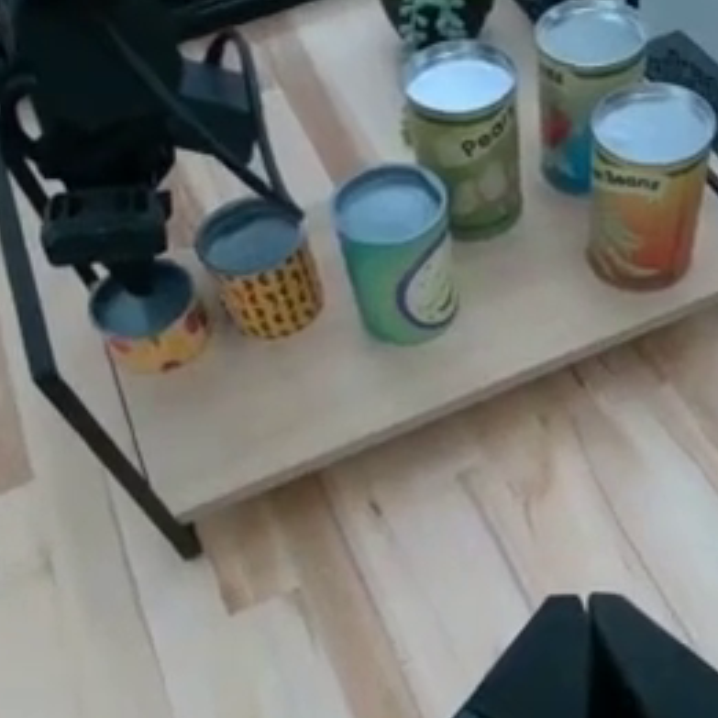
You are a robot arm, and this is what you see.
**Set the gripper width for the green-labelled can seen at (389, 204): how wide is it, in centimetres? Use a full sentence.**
The green-labelled can seen at (389, 204) is approximately 6.0 cm in width.

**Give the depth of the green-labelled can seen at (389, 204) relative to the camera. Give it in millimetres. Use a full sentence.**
Seen from the camera, the green-labelled can seen at (389, 204) lies at a depth of 503 mm.

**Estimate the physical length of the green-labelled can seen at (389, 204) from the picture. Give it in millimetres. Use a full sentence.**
Based on the photo, the length of the green-labelled can seen at (389, 204) is estimated at 102 mm.

